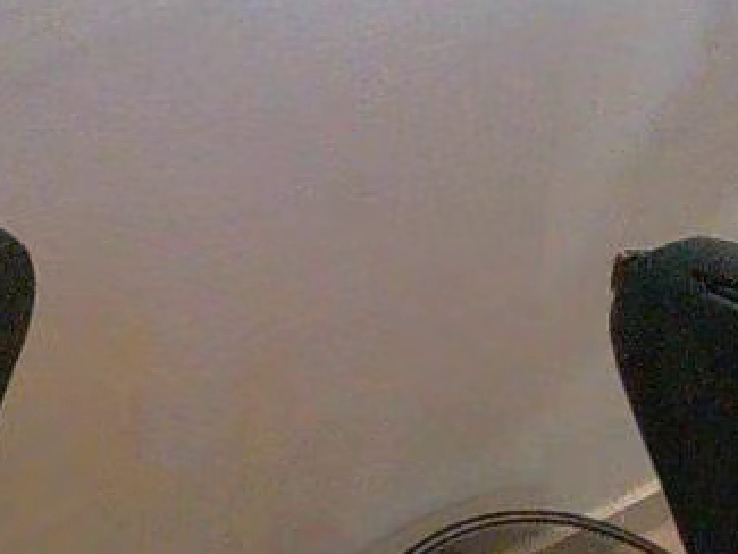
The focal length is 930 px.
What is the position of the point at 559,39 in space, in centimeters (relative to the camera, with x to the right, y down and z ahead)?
(6.8, -8.5, 33.7)

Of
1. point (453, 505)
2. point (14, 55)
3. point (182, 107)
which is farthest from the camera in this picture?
point (453, 505)

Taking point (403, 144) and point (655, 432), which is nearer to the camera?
point (655, 432)

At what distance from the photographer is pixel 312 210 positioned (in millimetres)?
339

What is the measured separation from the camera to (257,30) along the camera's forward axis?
10.45 inches

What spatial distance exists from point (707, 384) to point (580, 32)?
27.3 centimetres

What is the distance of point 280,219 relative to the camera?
1.097ft

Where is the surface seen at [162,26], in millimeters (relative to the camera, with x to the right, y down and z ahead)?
(-57, -69, 246)

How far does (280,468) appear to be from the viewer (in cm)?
47.3

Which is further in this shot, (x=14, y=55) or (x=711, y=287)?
(x=14, y=55)

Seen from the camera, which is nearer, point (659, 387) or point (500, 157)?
point (659, 387)

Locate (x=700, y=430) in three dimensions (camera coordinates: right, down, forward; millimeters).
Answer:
(30, 14, 92)

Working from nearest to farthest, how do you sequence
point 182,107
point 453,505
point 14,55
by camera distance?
1. point 14,55
2. point 182,107
3. point 453,505

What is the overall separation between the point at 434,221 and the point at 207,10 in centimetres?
15.7

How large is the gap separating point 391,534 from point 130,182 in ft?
1.243

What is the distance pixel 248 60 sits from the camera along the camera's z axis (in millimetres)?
272

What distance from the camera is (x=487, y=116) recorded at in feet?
1.148

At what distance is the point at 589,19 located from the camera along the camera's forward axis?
337 mm

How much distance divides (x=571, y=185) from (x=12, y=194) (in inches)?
9.47

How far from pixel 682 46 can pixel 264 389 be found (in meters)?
0.222

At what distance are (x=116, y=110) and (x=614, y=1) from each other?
0.605 ft

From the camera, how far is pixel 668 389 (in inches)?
3.84

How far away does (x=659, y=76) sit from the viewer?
38.2 centimetres
